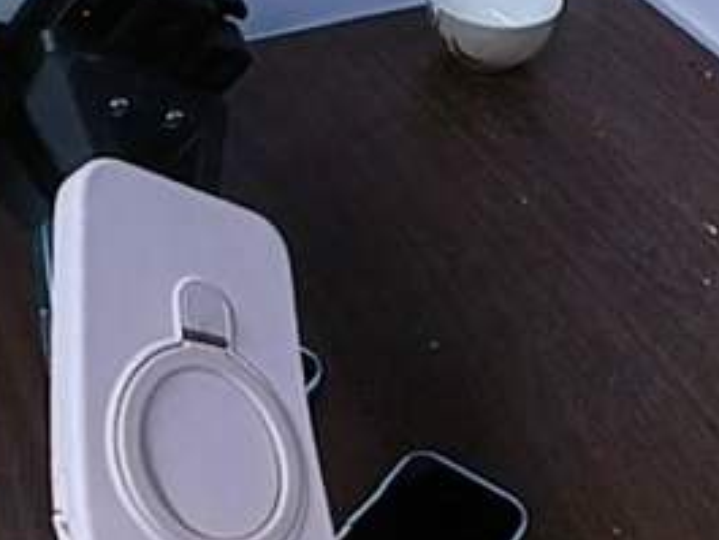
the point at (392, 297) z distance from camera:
589mm
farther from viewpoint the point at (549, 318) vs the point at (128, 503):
the point at (549, 318)
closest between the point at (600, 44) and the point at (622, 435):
the point at (622, 435)
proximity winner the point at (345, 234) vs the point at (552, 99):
the point at (345, 234)
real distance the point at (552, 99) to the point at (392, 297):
266mm
